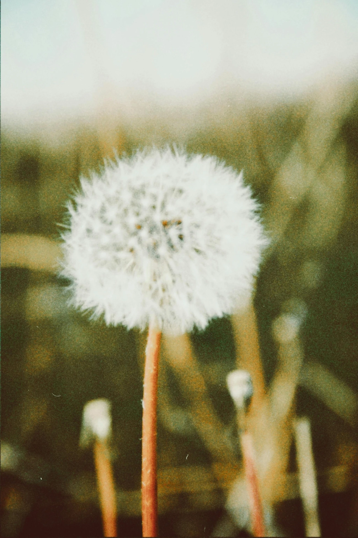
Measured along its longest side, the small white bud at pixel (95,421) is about 0.012 metres.
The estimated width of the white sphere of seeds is 0.045 metres.
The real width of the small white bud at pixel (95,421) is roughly 0.007 metres.
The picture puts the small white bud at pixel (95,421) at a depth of 0.098 metres.
